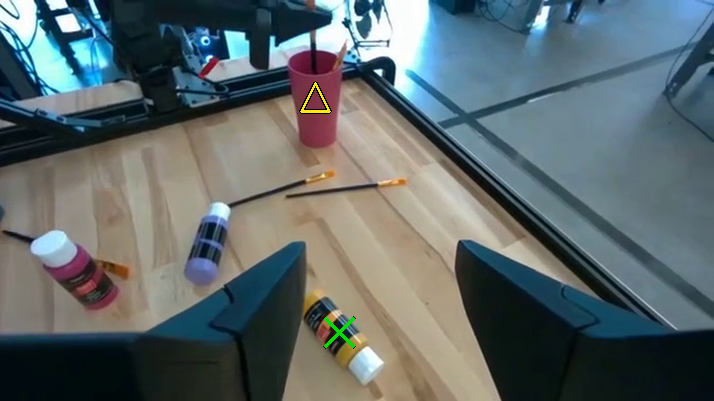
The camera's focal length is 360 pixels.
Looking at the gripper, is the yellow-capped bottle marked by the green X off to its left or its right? Left.
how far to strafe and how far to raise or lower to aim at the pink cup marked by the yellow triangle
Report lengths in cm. Move 6.8 cm to the left and 0.8 cm up to align with the pink cup marked by the yellow triangle.
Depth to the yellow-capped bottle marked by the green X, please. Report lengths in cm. That's 34.1 cm.
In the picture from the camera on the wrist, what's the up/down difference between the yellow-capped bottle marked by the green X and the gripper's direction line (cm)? 18.3 cm down in the tool frame.
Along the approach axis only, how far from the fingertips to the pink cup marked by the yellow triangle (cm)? Something like 42.7 cm.
